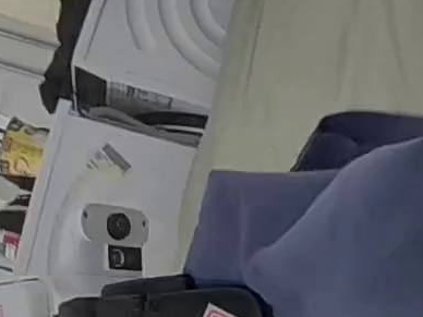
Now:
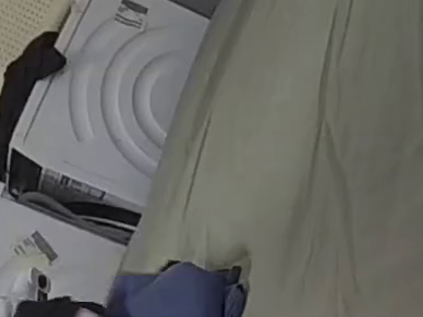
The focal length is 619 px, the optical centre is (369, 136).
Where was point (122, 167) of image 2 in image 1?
[186, 70]
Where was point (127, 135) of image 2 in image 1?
[187, 39]
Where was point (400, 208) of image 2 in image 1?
out of view
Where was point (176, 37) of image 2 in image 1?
out of view
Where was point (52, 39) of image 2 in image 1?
out of view
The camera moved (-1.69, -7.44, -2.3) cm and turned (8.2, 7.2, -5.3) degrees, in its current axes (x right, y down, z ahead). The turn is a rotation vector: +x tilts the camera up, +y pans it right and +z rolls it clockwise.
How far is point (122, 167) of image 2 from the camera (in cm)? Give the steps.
In image 1: (186, 70)
Lens distortion: too large to triangulate
Depth ≈ 136.4 cm
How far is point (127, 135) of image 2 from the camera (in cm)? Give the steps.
In image 1: (187, 39)
Lens distortion: too large to triangulate
Depth ≈ 139.5 cm
